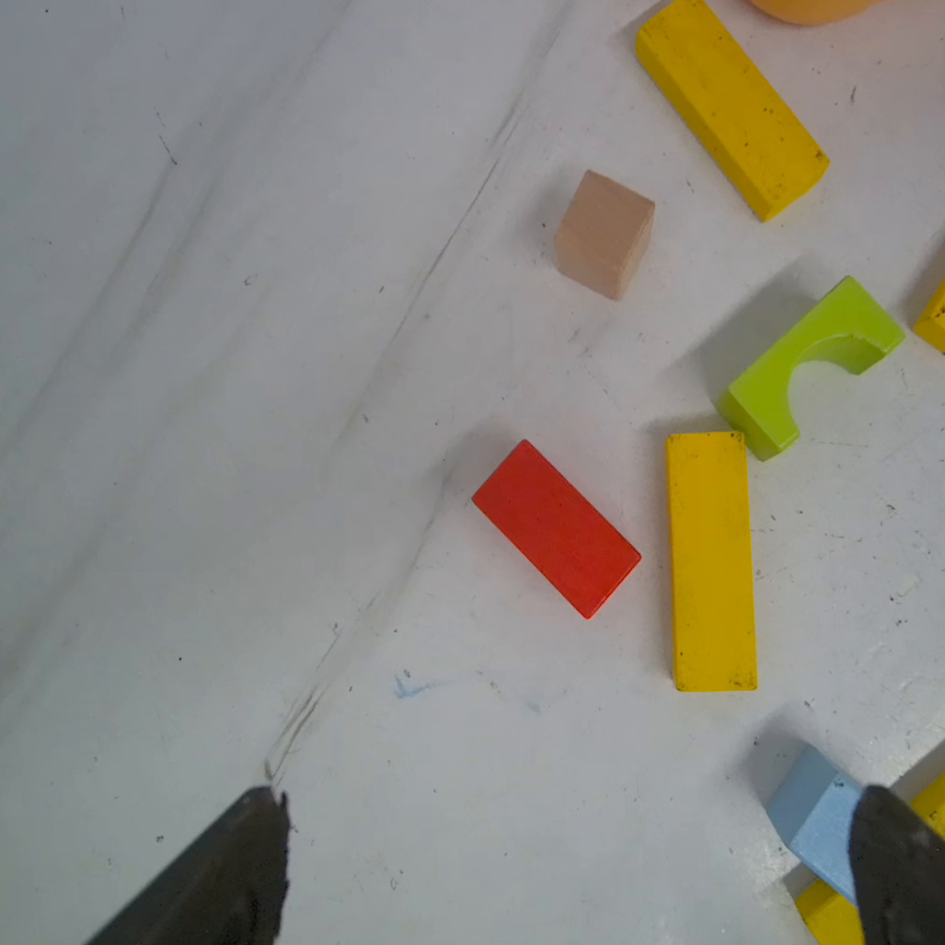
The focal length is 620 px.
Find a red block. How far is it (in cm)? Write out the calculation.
Location: (557, 529)
Edge pixels: (497, 469), (614, 588)
Size in the image = sqrt((614 - 497)^2 + (588 - 469)^2) = 167 px
Real size: about 5.8 cm
Distance from the camera = focal length * real size / size in the image = 620 * 5.8 / 167 = 21.5 cm
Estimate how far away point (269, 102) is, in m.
0.274
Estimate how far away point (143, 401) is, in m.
0.265
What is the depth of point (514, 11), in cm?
27.2
